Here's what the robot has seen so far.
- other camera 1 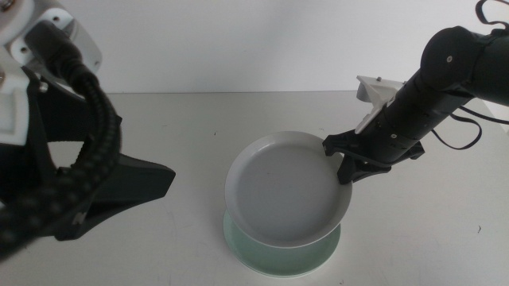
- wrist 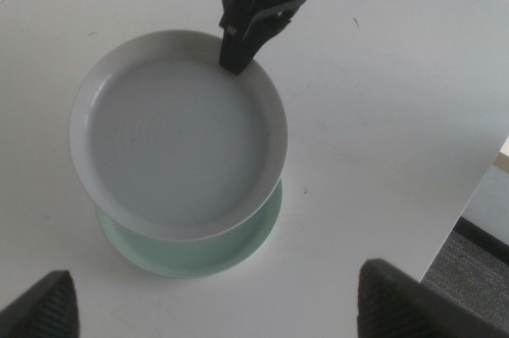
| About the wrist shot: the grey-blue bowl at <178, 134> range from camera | 394mm |
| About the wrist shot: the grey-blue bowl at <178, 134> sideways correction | left 26mm |
